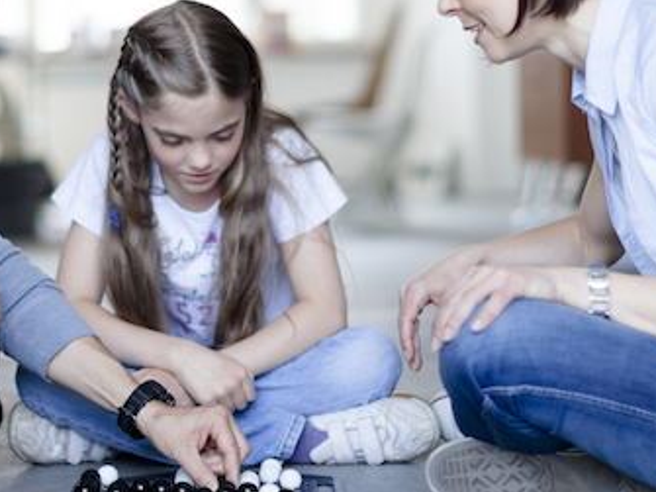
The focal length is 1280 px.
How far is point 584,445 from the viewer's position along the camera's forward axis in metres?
1.41

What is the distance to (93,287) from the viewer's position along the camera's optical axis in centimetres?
185

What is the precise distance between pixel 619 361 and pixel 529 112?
16.5 ft

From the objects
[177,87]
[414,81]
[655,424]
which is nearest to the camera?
[655,424]

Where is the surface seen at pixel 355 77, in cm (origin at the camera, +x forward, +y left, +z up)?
(866, -18, 114)

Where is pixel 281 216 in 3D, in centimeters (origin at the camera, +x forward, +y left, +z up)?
(184, 7, 4)

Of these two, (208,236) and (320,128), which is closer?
(208,236)

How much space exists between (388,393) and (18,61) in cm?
500

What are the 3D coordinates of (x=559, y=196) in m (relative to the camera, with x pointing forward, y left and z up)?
(5.49, -0.96, 0.21)

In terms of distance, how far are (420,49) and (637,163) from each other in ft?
14.6

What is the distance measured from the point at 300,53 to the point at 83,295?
22.3 feet

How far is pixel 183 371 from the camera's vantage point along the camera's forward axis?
168 centimetres

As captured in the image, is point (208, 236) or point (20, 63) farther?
point (20, 63)

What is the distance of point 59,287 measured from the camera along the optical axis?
177cm

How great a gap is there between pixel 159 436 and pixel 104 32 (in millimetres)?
6994

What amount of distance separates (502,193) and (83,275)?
21.6 feet

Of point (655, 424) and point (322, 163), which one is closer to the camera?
point (655, 424)

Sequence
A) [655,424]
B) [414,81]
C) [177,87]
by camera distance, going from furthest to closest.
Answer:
[414,81], [177,87], [655,424]

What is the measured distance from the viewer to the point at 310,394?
178 cm

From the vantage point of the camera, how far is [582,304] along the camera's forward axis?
4.53 ft

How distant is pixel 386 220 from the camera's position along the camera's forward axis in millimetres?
6146

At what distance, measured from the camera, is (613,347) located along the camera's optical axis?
136 centimetres

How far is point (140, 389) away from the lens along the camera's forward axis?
1538mm
